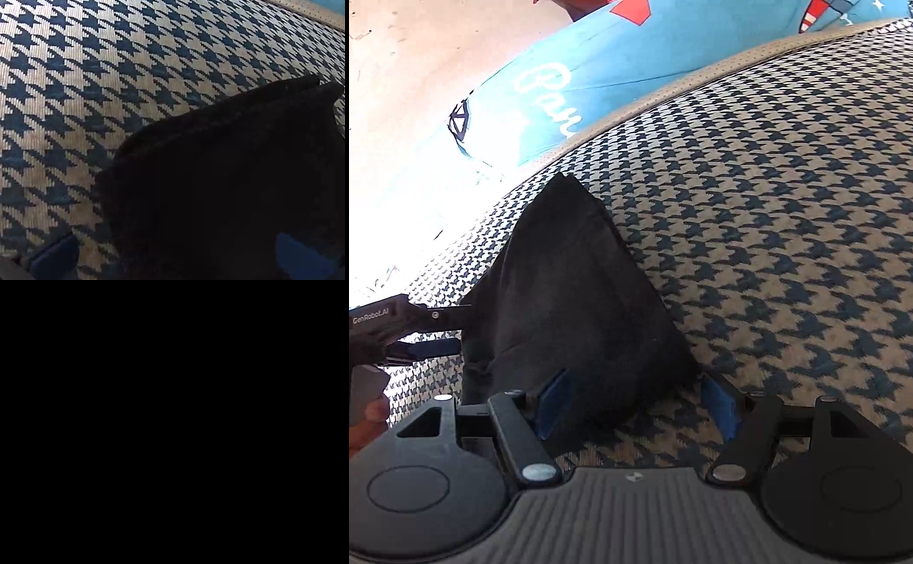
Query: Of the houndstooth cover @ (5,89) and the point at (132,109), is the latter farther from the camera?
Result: yes
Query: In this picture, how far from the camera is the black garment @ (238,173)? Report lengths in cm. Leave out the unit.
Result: 18
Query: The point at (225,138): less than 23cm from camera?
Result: yes
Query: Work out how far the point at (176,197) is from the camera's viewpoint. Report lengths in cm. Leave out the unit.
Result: 16
